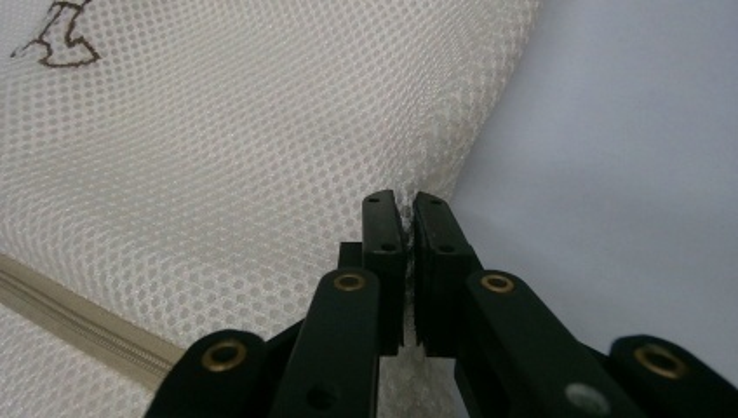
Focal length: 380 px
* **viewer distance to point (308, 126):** 6.1 in
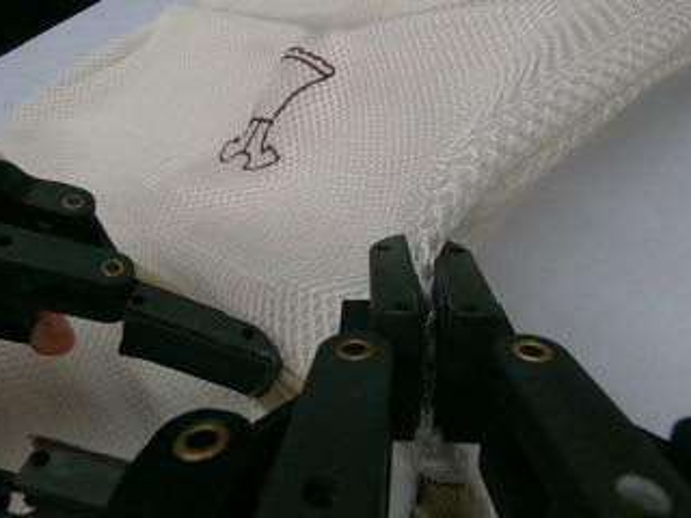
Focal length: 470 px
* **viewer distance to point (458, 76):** 8.0 in
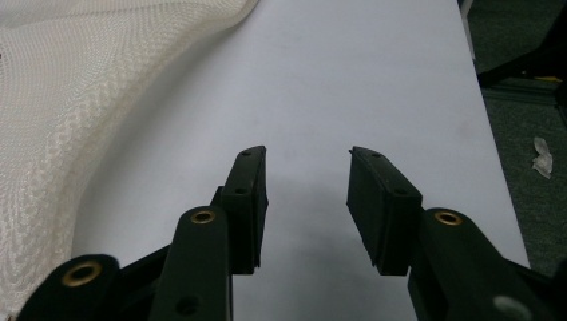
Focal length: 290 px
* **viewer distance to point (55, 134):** 4.6 in
